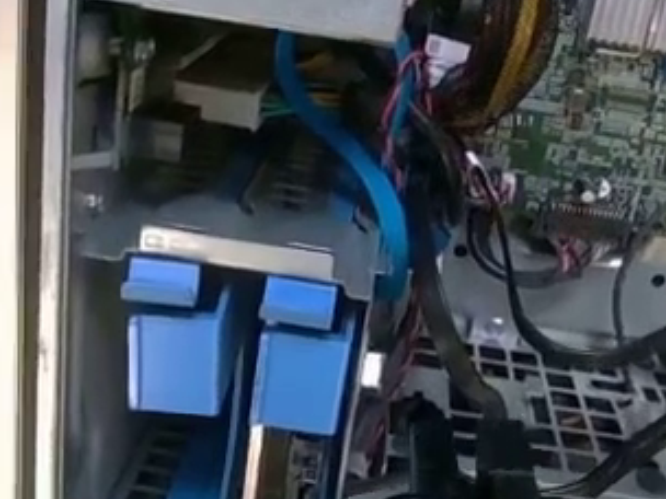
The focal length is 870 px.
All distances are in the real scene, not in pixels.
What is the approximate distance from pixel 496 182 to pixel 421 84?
3.35 inches

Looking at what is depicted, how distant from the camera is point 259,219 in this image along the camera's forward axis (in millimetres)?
209

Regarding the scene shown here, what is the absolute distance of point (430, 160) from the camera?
0.814ft

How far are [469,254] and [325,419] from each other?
15.0 centimetres

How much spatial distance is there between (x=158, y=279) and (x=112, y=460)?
102mm

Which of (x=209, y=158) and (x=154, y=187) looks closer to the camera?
(x=154, y=187)

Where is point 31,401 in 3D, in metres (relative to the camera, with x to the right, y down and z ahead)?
(-0.068, 0.034, 0.204)

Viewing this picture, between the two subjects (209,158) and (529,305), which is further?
(529,305)

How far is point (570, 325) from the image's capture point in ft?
1.176

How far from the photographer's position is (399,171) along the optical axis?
242mm

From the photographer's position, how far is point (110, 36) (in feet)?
0.635

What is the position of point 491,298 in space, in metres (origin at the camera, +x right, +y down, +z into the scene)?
(0.065, 0.020, 0.354)

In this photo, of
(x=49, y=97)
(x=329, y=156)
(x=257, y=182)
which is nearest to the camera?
(x=49, y=97)

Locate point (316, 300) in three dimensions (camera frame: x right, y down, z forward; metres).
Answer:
(-0.003, 0.011, 0.198)

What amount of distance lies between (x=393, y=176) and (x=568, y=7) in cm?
10.7

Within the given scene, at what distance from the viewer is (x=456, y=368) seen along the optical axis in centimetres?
23.4

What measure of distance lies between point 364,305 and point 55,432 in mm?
77

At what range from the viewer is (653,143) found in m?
0.312

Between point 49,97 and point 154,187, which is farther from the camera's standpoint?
point 154,187

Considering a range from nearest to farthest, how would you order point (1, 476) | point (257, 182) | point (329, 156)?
point (257, 182), point (329, 156), point (1, 476)

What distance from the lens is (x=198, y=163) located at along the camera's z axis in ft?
0.783

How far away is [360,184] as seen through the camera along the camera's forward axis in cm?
24.6

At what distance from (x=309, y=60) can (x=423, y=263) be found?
0.221ft
